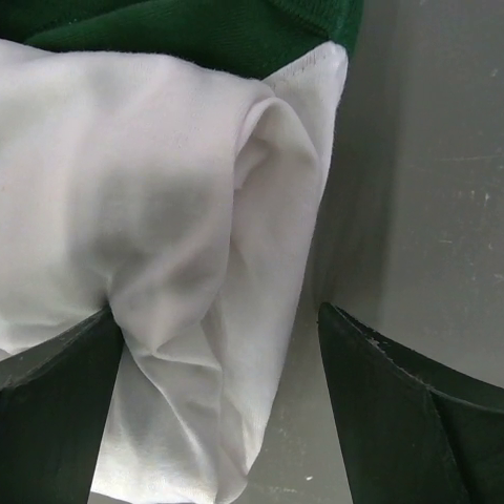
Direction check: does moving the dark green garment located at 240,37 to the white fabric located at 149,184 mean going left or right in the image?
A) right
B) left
B
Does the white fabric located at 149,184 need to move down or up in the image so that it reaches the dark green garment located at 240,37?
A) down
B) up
B
